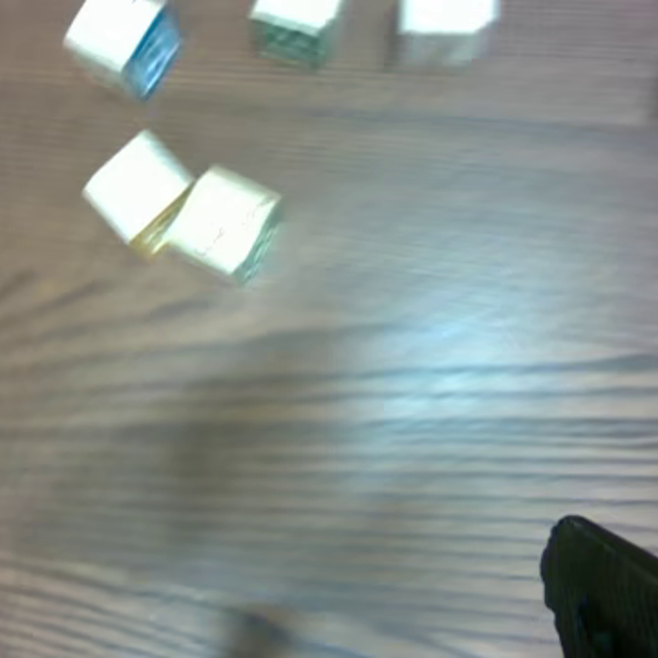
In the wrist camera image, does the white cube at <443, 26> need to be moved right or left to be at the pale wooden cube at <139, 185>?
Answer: left
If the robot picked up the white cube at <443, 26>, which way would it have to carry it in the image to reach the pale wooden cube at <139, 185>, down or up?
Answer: down
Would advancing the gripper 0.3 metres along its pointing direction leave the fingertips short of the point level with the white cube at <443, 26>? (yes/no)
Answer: no
